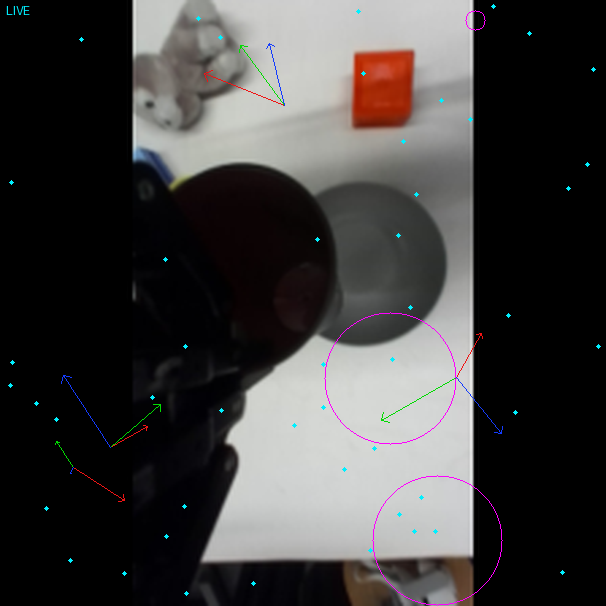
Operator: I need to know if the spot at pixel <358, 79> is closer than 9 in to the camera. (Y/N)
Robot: N
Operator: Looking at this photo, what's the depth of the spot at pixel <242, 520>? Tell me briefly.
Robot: The spot at pixel <242, 520> sits about 21.3 in away.
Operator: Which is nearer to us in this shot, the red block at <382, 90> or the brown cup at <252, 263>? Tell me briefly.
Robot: The brown cup, it seems.
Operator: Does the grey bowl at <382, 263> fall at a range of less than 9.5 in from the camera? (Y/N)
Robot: N
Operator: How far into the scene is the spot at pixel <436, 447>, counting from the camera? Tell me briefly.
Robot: It's 17.8 in away.
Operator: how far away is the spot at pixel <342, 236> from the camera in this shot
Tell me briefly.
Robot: Around 15.5 in.
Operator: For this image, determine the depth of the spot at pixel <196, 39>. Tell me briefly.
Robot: It's about 12.1 in away.
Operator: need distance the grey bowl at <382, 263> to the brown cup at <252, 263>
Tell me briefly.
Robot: Roughly 8.8 in.
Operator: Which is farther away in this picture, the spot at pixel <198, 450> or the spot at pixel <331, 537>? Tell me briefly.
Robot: I think the spot at pixel <331, 537>.
